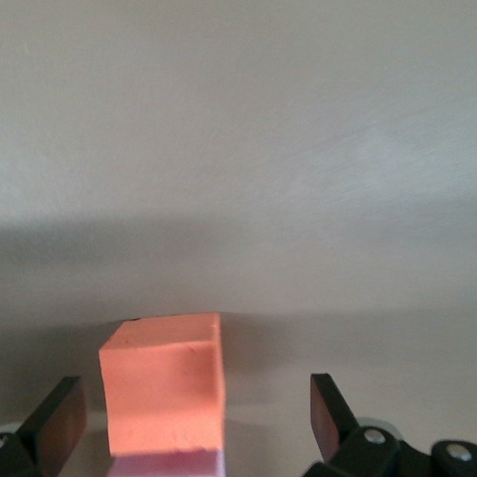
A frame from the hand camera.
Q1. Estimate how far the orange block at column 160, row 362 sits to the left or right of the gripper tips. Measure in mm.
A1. left by 22 mm

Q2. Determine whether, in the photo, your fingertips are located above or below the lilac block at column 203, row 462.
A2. above

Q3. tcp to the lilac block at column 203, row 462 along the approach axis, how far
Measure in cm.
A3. 4.4 cm

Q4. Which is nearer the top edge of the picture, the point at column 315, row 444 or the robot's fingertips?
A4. the robot's fingertips

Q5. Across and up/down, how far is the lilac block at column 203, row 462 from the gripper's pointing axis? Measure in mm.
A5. left by 1 mm; down by 72 mm

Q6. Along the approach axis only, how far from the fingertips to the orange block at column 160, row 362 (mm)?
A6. 34 mm

